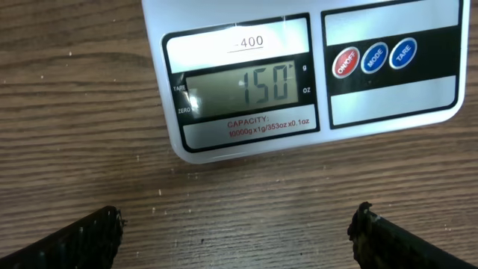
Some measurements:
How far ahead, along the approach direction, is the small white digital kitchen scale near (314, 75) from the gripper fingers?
4.6 cm.
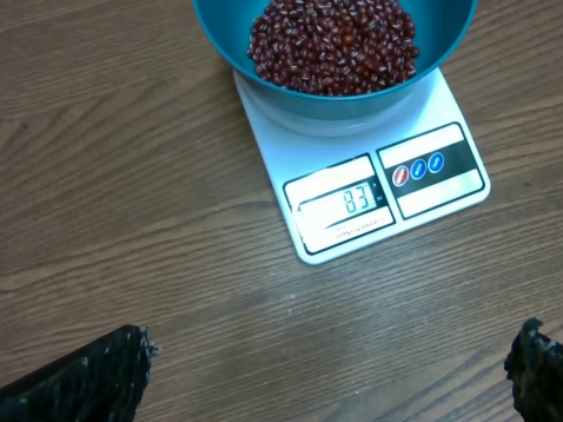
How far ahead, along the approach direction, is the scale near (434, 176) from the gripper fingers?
19.5 cm.
